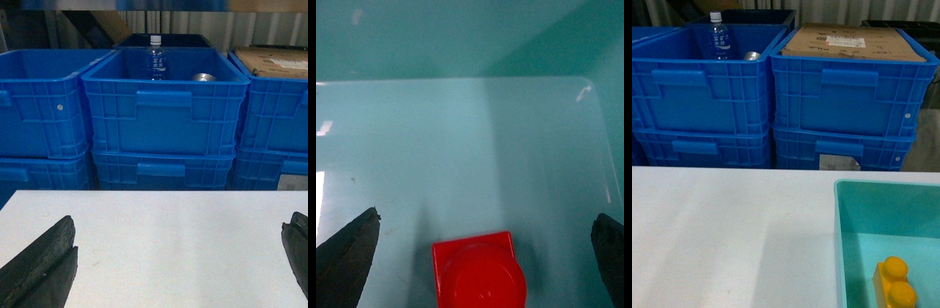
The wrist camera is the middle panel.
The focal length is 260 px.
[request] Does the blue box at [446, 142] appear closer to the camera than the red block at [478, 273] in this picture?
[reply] No
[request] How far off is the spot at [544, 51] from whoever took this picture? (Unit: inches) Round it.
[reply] It's 6 inches away.
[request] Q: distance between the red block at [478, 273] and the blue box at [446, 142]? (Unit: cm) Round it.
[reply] About 7 centimetres, straight-line.
